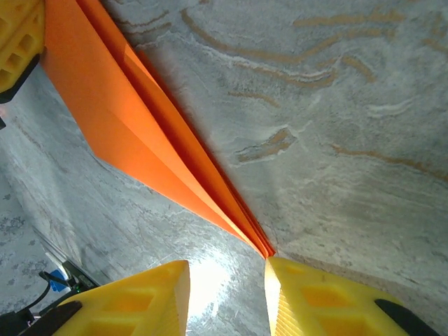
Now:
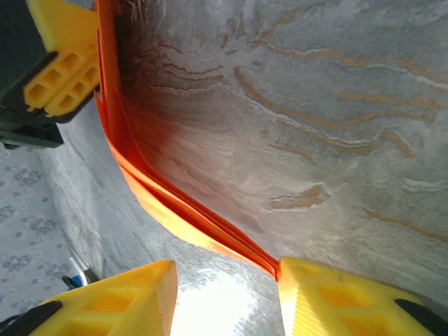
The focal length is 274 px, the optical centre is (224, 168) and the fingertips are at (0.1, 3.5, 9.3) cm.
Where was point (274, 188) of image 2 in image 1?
[238, 140]
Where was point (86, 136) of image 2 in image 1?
[37, 119]
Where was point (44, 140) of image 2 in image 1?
out of view
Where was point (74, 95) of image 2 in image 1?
[9, 69]
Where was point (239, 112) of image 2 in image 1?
[193, 62]
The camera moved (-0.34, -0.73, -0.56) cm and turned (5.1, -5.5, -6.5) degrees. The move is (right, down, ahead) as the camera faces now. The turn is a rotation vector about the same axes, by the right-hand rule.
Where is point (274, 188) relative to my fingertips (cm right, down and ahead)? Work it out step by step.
Match in image 1: (238, 140)
Lens distortion: small
With the camera's turn undone = (238, 140) rotated by (-5.1, 5.5, 6.5) degrees = (266, 168)
Shift in y = 168 − 188 = -20 px
Pixels from centre = 168 − 168 = 0 px
Depth = (focal length × move down − pixels from centre × move ahead) ÷ shift = (274 × (-0.73) − 0 × (-0.56)) ÷ (-20) = (-200.02 − 0) ÷ (-20) = -200.02 ÷ (-20) = 10.0 cm
Right of the camera = (x − centre x) × depth ÷ focal length = (274 − 224) × 10.0 ÷ 274 = 1.8 cm
Down from the camera = (y − centre y) × depth ÷ focal length = (188 − 168) × 10.0 ÷ 274 = 0.7 cm
Offset = (right, down, depth) − fingertips = (1.8, 0.7, 10.0) − (0.1, 3.5, 9.3) = (1.7, -2.8, 0.7) cm
Between the fingers? no
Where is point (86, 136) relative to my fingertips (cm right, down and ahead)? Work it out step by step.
Match in image 1: (37, 119)
Lens distortion: small
With the camera's turn undone = (37, 119) rotated by (-5.1, 5.5, 6.5) degrees = (80, 128)
Shift in y = 128 − 136 = -8 px, too small to triangulate
Depth ≈ 26.4 cm
Right of the camera ≈ -13.5 cm
Down from the camera ≈ -3.1 cm
Offset = (right, down, depth) − fingertips = (-13.5, -3.1, 26.4) − (0.1, 3.5, 9.3) = (-13.6, -6.6, 17.1) cm
Between the fingers? no
